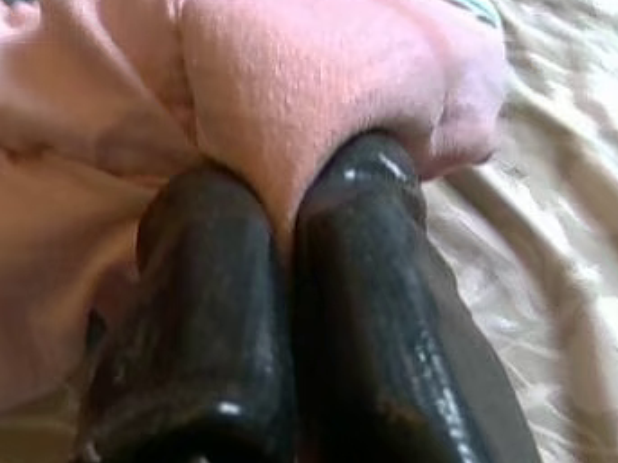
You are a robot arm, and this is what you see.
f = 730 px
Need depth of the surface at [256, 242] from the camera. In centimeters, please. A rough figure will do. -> 6 centimeters
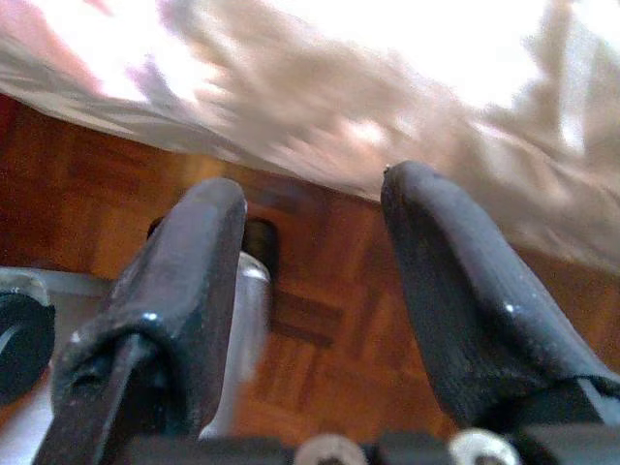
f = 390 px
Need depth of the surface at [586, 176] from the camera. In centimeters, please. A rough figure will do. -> 23 centimeters
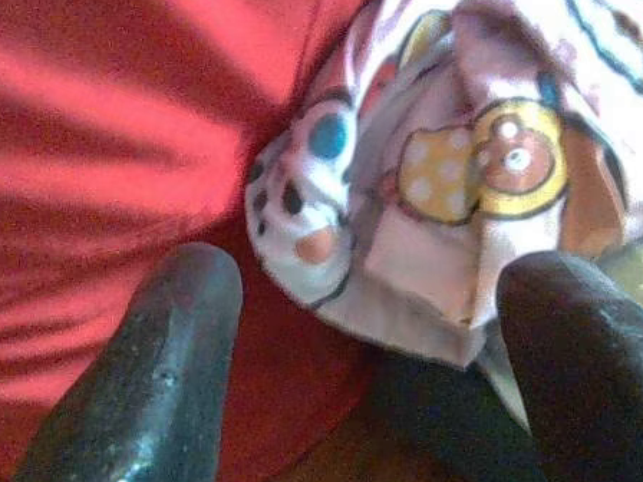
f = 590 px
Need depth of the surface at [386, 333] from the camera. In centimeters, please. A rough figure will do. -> 45 centimeters
